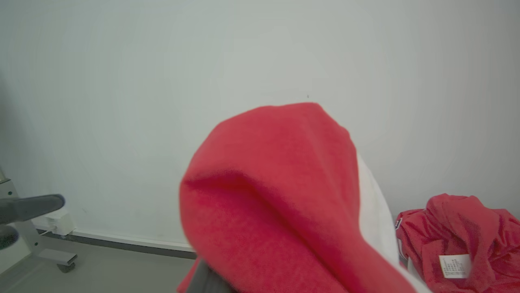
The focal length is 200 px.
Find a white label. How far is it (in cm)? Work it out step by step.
Pixel: (455, 266)
Endpoints: (454, 255), (455, 278)
Size in the image = √((455 - 454)² + (278 - 255)²) = 23 px
Real size ≈ 2.7 cm
Distance from the camera = focal length × real size / size in the image = 200 × 2.7 / 23 = 23.5 cm
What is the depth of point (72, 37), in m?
0.553
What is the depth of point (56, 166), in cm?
75.2
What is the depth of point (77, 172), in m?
0.741
